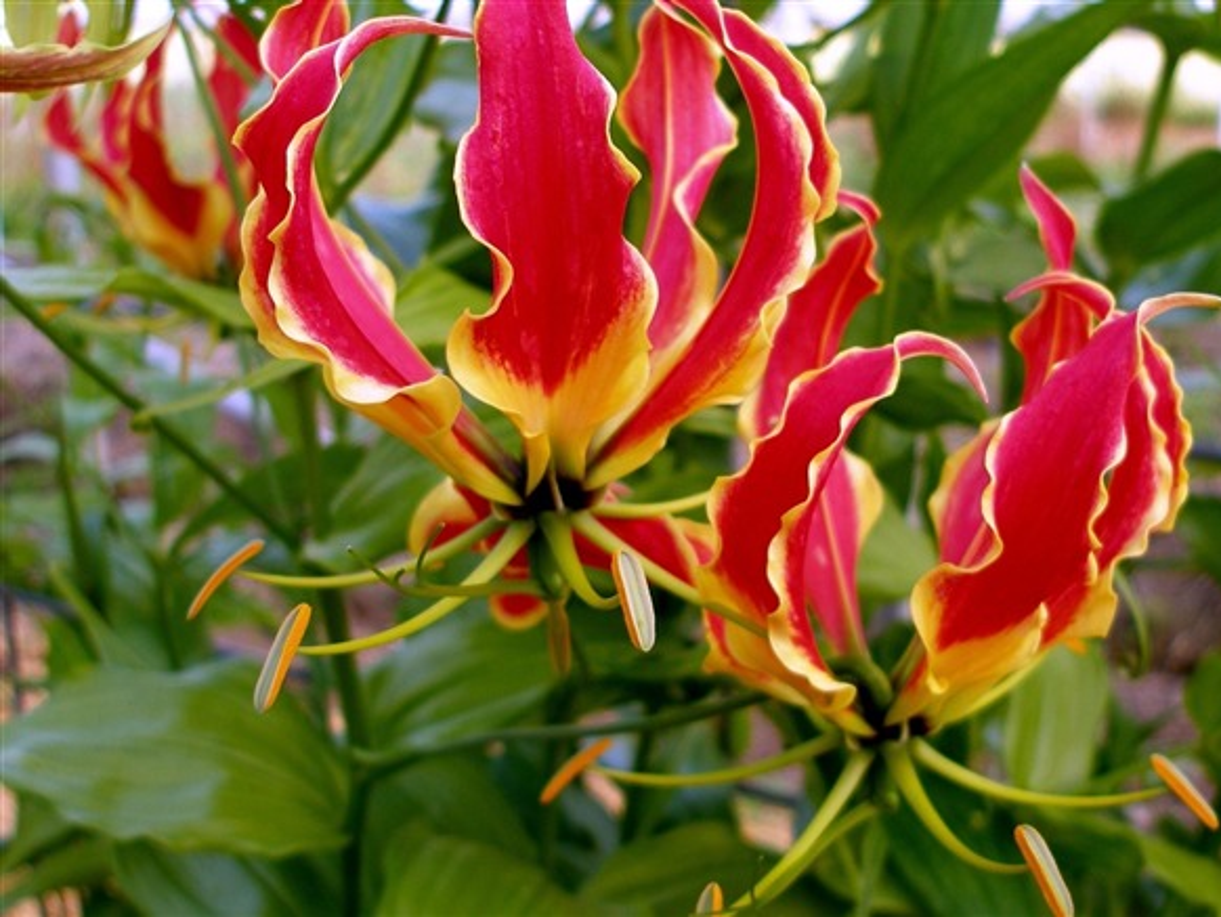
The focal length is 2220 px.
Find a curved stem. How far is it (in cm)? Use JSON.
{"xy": [563, 731], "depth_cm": 38.3}
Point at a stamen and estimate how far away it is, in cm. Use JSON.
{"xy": [439, 607], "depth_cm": 35.1}
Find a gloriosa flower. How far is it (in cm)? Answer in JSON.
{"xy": [982, 508], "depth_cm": 33.3}
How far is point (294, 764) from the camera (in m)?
0.446
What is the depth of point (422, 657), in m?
0.486
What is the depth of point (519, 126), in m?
0.306
